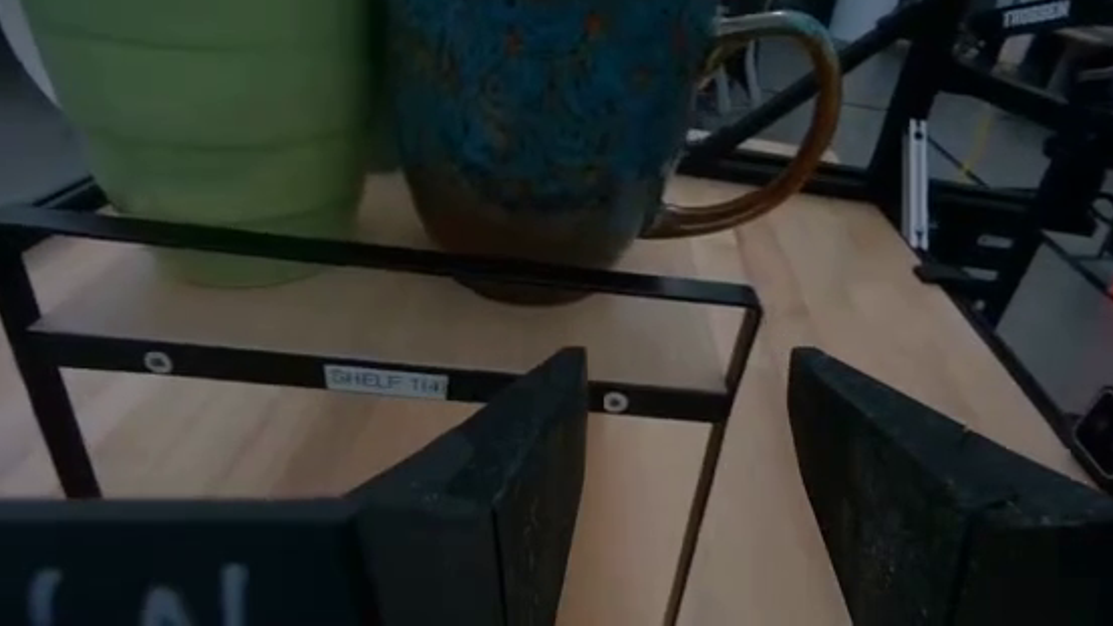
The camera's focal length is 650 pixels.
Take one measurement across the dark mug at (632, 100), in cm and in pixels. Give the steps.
Actual size ≈ 13.0 cm
Edge pixels: (391, 73), (835, 123)
Size in pixels = √((835 − 391)² + (123 − 73)²) = 447 px
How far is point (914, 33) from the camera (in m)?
0.691
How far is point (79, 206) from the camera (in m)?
0.483
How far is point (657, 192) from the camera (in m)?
0.204
